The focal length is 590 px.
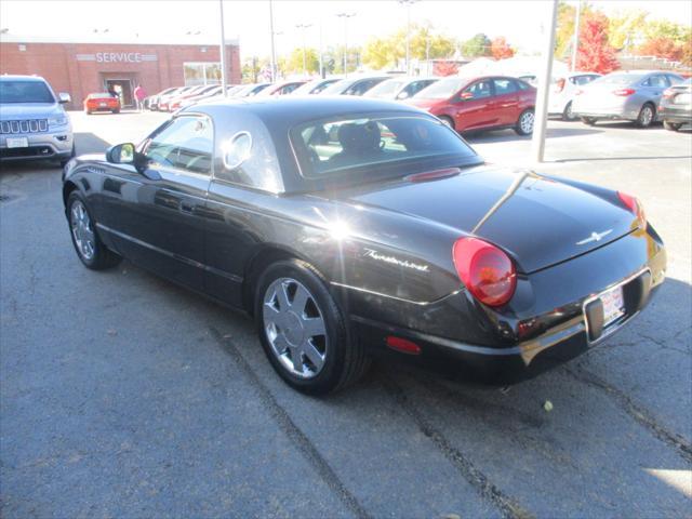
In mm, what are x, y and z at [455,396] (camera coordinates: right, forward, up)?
(594, 3186, -740)

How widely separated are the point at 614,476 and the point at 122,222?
3.71m

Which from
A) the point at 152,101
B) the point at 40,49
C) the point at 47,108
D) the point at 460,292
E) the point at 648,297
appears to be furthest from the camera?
the point at 40,49

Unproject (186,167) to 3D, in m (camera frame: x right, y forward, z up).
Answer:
(-1.05, 3.88, 0.61)

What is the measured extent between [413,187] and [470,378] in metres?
1.15

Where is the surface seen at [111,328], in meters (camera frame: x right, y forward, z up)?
(-1.66, 4.18, -0.49)

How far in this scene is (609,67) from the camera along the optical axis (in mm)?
48250

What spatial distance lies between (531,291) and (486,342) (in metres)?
0.29

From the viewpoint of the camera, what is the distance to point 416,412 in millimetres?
3041

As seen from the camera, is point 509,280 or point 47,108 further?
point 47,108

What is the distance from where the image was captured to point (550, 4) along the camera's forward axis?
9.73 metres

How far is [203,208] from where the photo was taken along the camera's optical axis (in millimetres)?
3588

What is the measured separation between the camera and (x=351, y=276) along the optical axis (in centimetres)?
273

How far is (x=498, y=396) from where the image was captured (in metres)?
3.17

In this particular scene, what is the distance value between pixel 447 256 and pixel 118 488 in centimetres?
172

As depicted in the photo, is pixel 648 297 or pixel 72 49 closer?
pixel 648 297

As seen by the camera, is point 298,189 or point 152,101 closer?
point 298,189

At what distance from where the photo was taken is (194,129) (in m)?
3.95

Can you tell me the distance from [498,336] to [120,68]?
57159mm

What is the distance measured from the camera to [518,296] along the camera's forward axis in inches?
94.3

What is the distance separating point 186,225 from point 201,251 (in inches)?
8.4

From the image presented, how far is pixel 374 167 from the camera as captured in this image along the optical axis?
345 cm

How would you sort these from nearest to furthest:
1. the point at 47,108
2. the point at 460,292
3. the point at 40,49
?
the point at 460,292
the point at 47,108
the point at 40,49
